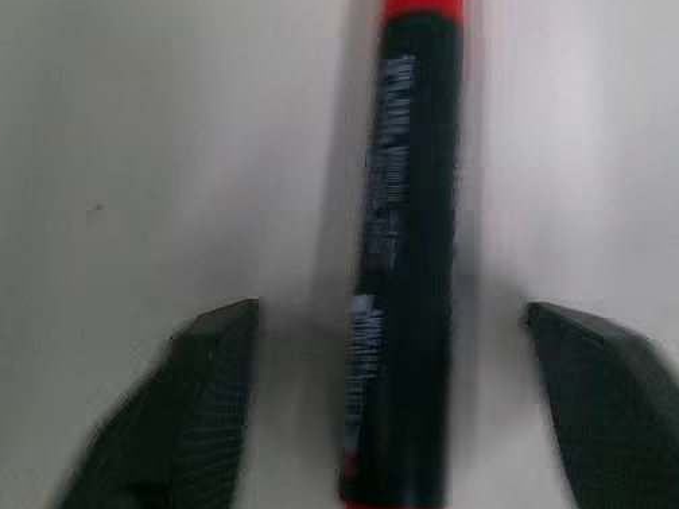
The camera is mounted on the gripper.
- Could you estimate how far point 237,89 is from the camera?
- 0.117 m
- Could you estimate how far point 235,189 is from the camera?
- 0.112 m
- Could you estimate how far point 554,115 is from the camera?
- 0.113 m
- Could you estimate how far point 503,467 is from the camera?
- 0.096 m
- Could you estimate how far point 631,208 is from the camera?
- 0.109 m
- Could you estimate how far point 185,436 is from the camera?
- 0.062 m
